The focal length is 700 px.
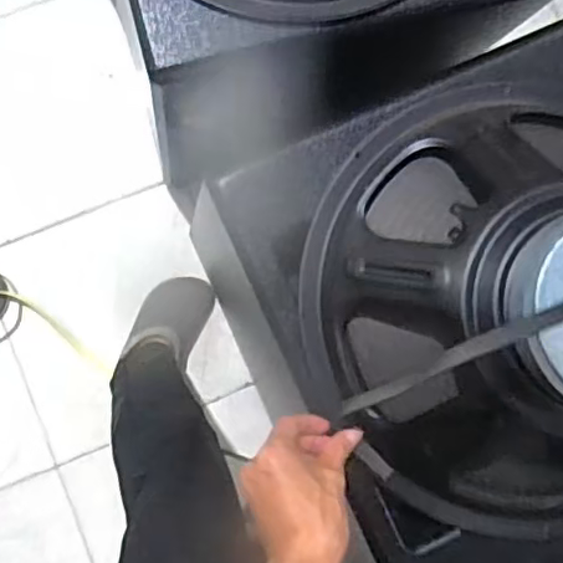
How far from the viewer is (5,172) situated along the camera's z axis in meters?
1.218

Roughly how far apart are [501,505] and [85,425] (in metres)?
0.815

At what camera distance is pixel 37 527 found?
122.0cm

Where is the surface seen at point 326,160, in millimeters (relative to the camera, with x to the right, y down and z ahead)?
(37, -102, 595)

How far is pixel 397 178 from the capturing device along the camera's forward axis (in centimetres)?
60.8

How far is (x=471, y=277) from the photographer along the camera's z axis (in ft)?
1.684

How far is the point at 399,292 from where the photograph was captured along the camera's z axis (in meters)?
0.548

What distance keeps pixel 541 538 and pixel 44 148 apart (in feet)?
3.241

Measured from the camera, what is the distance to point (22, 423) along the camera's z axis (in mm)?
1215

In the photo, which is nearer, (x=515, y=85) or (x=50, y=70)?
(x=515, y=85)

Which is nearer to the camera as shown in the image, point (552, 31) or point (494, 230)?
point (494, 230)

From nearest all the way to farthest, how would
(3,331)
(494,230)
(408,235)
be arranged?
(494,230)
(408,235)
(3,331)

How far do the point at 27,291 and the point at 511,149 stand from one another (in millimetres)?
917

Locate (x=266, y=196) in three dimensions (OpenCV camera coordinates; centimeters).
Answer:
(-1.3, -7.2, 59.5)

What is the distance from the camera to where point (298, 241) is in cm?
59.1

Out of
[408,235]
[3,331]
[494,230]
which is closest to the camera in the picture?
[494,230]

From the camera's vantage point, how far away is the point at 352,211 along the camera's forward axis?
58.4 cm

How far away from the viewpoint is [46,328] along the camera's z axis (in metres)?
1.221

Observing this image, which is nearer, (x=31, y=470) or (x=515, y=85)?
(x=515, y=85)

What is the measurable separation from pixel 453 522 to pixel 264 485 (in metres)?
0.178

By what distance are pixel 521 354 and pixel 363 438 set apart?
0.537 feet

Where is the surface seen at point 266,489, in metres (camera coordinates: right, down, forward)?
(-0.012, 0.147, 0.521)
